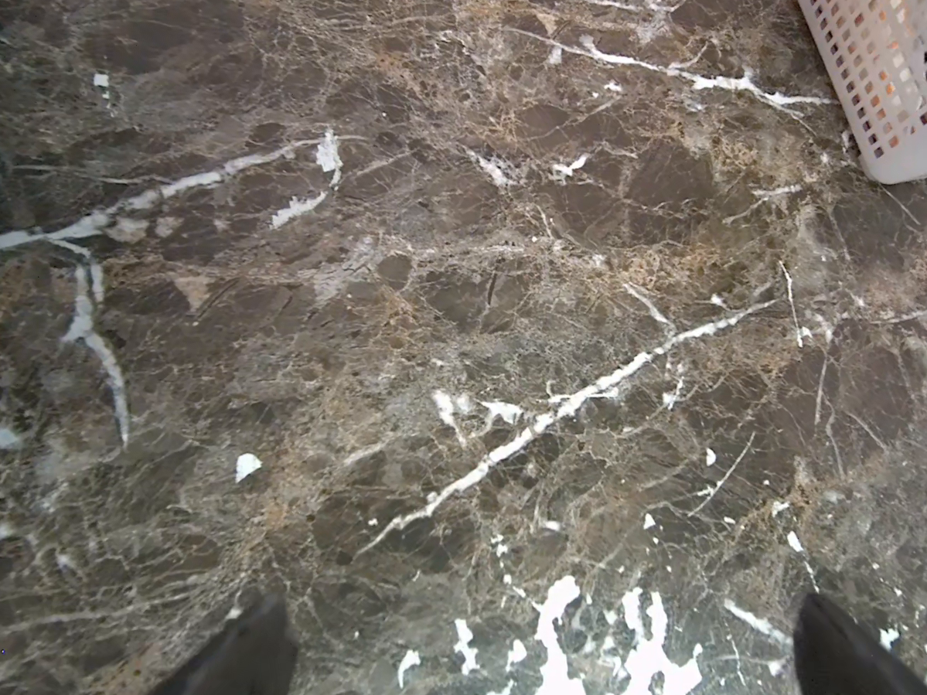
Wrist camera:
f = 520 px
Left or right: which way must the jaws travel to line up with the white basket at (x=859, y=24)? right
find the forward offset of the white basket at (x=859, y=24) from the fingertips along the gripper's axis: 35.4 centimetres
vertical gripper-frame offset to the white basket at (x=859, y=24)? up 10.2 centimetres
